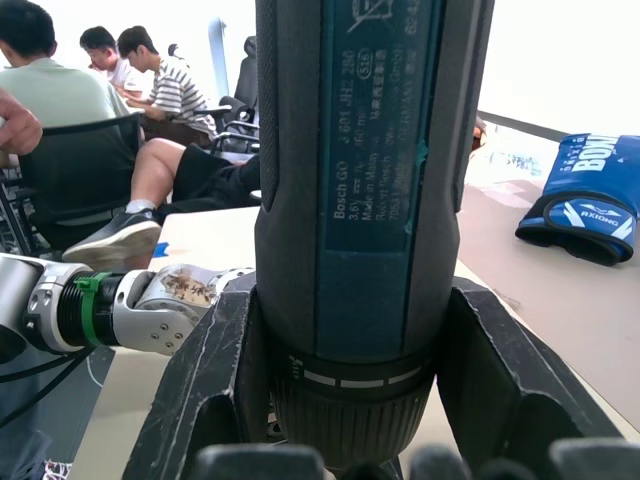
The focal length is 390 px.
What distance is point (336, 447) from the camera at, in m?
~0.081 m.
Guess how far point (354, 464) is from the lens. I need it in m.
~0.079 m.
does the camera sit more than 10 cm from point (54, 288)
Yes.
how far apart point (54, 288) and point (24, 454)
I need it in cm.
~70.3 cm.
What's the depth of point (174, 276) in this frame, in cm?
~28.3 cm.
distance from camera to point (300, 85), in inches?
~2.3 in.
